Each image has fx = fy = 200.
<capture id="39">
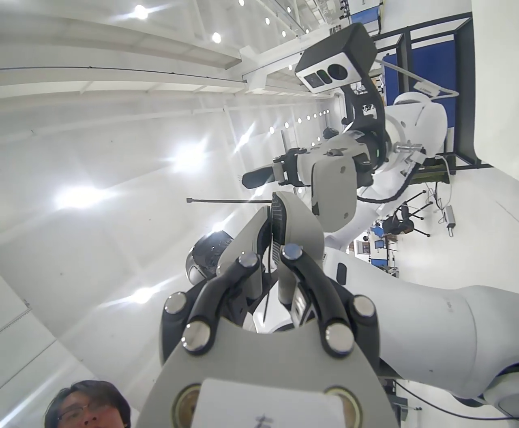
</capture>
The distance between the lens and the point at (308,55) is 18.1 centimetres.
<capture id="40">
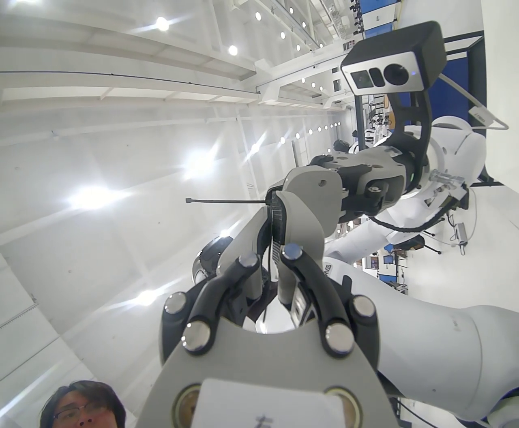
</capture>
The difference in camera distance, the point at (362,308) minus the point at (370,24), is -443.4 centimetres.
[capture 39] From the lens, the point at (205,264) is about 52.8 centimetres away.
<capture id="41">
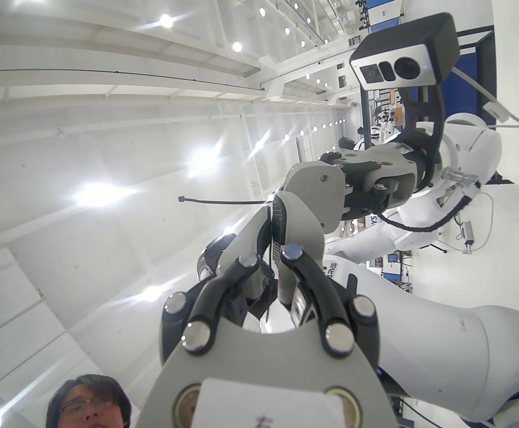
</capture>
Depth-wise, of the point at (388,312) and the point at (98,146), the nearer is the point at (388,312).
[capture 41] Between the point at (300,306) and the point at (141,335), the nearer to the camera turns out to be the point at (300,306).
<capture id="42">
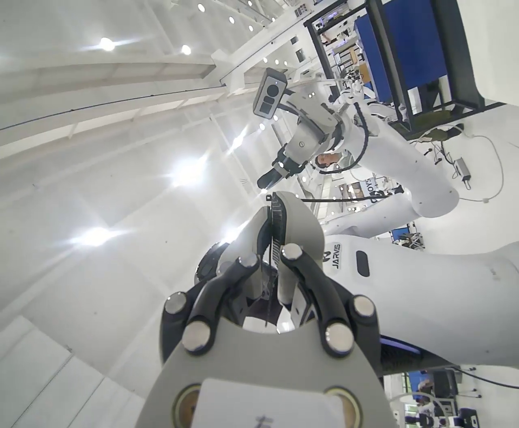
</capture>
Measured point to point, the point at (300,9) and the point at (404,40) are 436.0 centimetres apart.
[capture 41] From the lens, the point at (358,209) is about 15.6 centimetres away.
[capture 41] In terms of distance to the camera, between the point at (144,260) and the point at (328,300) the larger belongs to the point at (144,260).
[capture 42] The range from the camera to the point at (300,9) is 406.7 centimetres.
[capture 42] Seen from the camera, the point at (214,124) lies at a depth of 453.9 centimetres.
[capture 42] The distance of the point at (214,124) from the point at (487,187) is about 467.8 centimetres.
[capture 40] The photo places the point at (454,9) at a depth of 195.5 centimetres.
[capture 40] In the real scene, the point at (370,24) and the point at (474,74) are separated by 507.0 centimetres, point to point.
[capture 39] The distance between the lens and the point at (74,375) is 338.1 centimetres.
